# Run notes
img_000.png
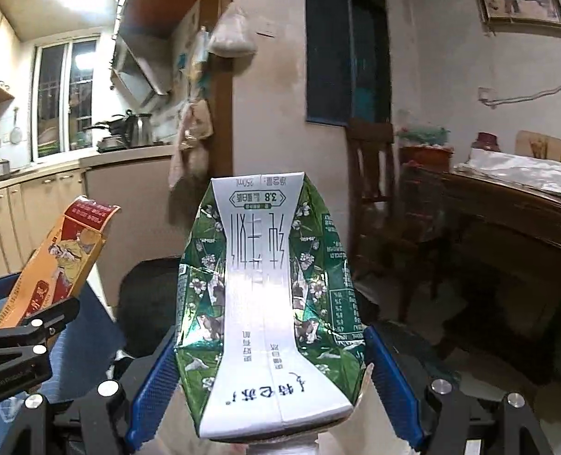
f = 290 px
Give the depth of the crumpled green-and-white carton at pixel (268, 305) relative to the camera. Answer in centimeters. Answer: 10.8 centimetres.
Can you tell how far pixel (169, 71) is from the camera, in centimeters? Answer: 156.5 centimetres.
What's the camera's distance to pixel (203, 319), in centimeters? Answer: 10.4 centimetres.
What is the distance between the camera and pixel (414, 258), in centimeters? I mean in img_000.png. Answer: 113.6 centimetres.
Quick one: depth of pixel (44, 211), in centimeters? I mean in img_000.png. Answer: 193.5 centimetres.
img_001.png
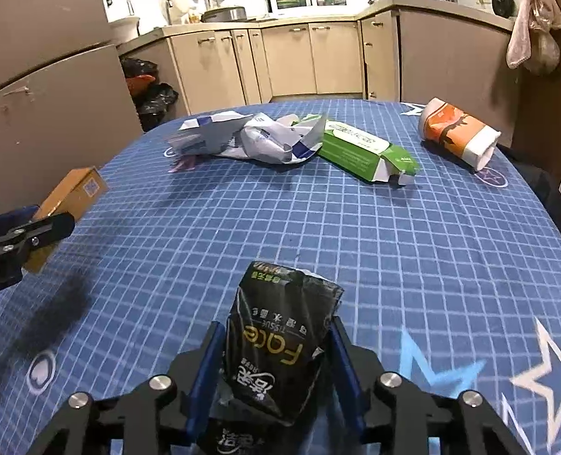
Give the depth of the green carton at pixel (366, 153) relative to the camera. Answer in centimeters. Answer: 22.8 centimetres.
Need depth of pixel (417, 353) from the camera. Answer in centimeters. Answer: 11.5 centimetres.
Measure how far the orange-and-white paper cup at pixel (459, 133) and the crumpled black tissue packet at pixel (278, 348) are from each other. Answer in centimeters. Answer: 26.6 centimetres.
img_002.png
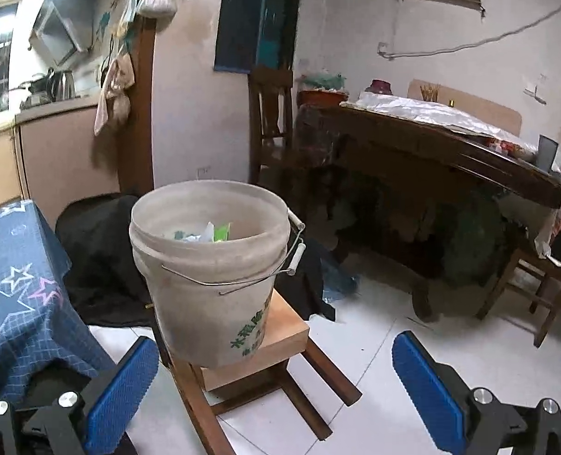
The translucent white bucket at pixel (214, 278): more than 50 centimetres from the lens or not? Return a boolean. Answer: False
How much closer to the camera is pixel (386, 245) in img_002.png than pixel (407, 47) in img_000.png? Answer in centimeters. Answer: 33.8 centimetres.
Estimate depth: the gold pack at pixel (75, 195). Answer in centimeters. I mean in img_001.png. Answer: 16.3 centimetres.
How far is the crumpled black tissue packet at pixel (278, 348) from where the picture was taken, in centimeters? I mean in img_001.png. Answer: 10.1 centimetres.
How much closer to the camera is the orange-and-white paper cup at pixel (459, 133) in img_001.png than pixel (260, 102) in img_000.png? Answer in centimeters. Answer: 81.4 centimetres.
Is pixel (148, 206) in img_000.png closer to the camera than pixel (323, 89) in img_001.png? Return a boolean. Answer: True
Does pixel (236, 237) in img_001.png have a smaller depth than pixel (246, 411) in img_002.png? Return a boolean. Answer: True
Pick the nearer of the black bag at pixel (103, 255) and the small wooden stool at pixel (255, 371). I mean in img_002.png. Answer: The small wooden stool.
